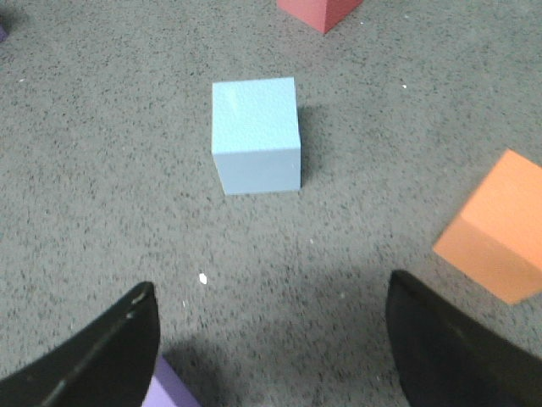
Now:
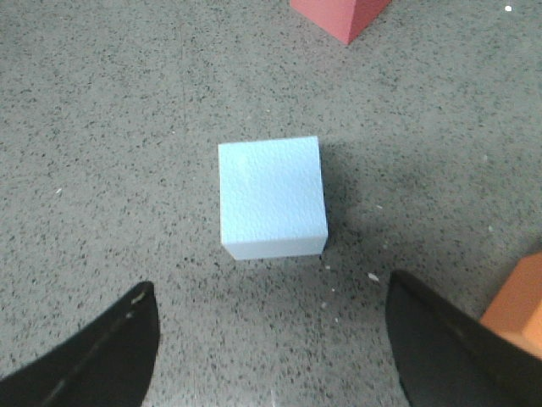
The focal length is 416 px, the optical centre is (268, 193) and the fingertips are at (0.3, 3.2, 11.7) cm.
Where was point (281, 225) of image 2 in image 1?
[261, 139]
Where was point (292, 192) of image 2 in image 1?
[272, 116]
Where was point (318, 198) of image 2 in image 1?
[292, 121]
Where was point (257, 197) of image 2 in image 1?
[242, 120]
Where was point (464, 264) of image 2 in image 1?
[422, 196]
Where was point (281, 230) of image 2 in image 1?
[261, 142]
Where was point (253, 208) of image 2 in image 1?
[239, 127]
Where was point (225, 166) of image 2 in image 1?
[217, 98]
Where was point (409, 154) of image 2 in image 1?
[375, 114]
